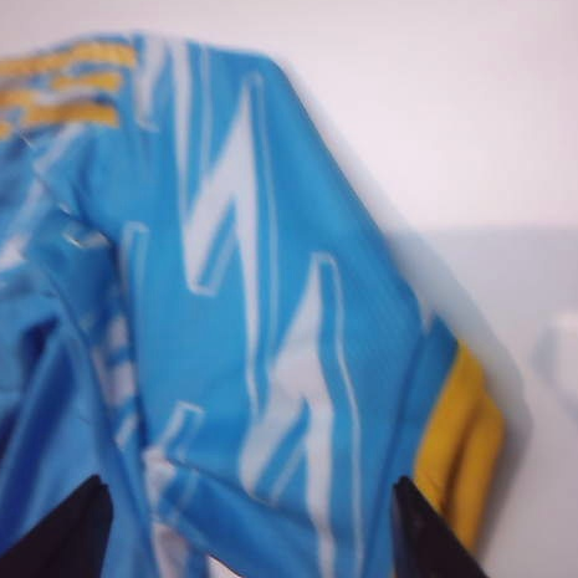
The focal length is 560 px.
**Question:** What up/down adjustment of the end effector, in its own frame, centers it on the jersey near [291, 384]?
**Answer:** 6.5 centimeters down

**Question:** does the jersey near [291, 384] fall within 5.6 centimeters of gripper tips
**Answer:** No

